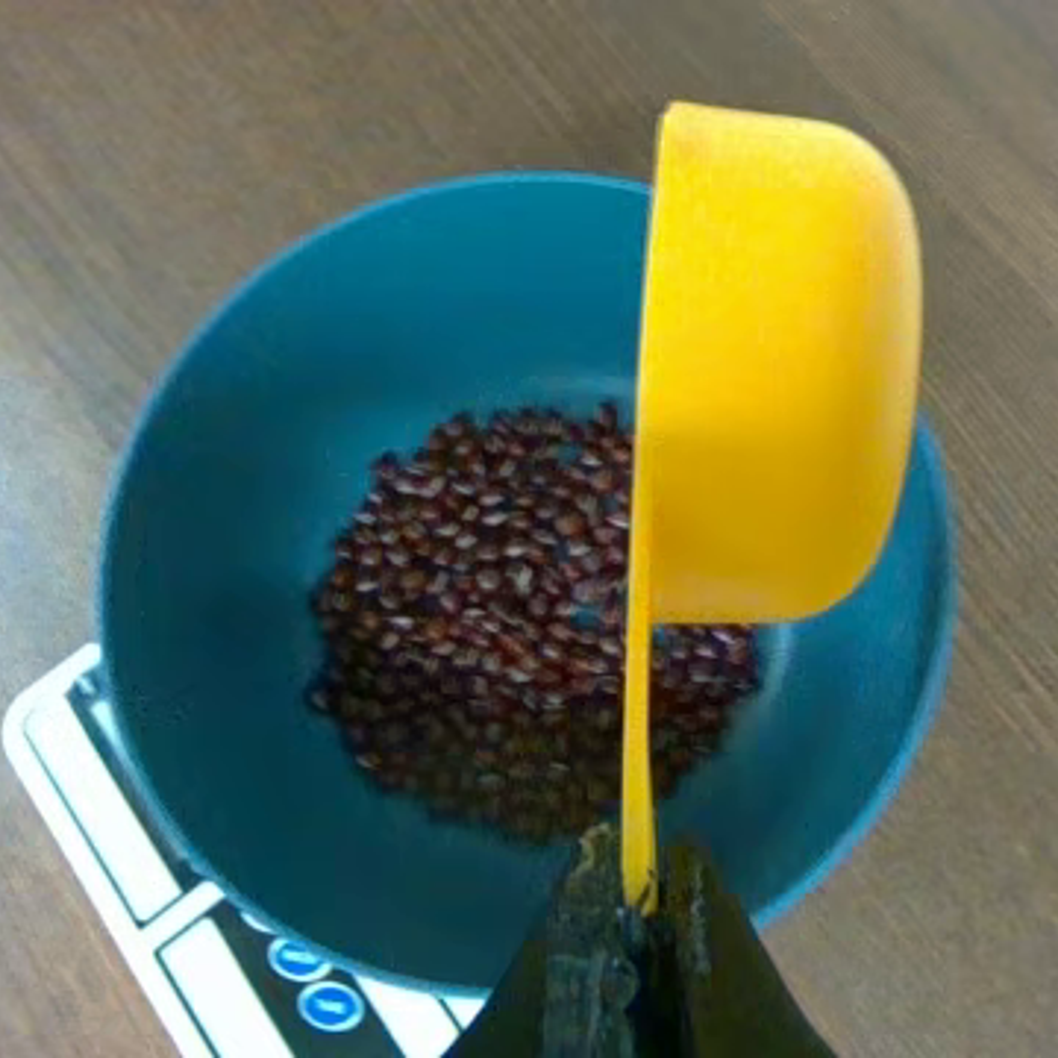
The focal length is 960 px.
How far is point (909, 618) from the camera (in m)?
0.196
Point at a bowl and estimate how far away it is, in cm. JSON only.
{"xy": [439, 310], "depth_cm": 23.6}
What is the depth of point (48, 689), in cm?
26.4
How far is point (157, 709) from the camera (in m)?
0.186
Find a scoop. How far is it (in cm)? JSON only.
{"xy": [777, 348], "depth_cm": 9.5}
